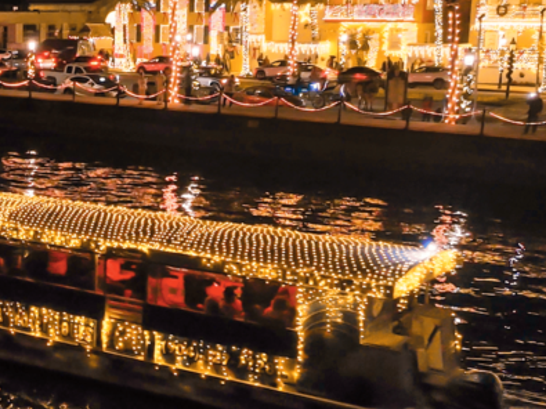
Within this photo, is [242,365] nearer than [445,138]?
Yes

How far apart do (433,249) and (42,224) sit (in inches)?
192

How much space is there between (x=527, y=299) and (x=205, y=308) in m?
8.77

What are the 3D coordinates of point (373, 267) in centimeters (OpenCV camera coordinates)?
(110, 69, 1086)

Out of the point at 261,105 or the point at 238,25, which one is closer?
the point at 261,105

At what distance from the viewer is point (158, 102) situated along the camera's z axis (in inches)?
1654

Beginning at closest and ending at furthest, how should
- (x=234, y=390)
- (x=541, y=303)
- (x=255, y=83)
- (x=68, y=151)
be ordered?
(x=234, y=390) → (x=541, y=303) → (x=68, y=151) → (x=255, y=83)

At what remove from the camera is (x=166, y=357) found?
468 inches

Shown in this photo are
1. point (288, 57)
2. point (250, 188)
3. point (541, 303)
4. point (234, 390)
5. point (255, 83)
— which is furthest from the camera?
point (288, 57)

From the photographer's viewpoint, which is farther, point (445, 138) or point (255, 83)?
point (255, 83)

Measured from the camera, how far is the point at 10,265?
12737 mm

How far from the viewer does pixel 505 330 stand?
1629 centimetres

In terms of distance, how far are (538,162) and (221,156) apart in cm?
1150

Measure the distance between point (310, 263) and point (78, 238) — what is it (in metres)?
3.03

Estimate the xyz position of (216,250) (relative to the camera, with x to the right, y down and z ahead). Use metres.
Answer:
(-0.67, 0.54, 11.51)

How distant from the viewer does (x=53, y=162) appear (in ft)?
115

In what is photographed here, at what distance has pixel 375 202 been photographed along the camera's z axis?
28328 mm

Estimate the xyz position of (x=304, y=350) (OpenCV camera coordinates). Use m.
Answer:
(0.35, 1.65, 11.12)

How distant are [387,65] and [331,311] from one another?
120 ft

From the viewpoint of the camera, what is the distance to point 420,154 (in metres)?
32.2

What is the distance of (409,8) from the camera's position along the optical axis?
62.2m

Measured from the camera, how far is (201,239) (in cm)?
1180

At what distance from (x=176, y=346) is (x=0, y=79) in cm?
4277
